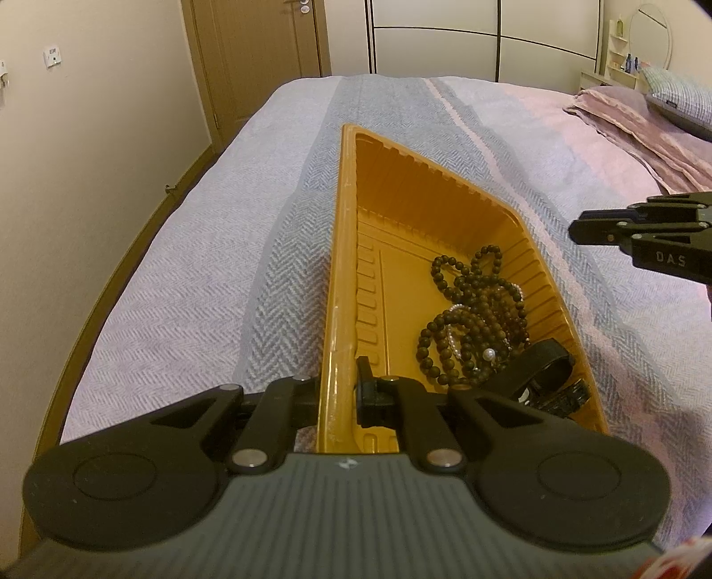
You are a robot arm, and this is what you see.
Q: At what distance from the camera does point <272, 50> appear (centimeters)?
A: 173.0 centimeters
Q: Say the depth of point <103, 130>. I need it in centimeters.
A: 106.0 centimeters
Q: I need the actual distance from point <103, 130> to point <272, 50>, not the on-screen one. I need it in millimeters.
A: 1222 millimeters
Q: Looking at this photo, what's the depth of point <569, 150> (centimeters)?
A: 59.0 centimeters
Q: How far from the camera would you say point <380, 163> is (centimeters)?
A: 28.5 centimeters
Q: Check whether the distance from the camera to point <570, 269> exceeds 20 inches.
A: No
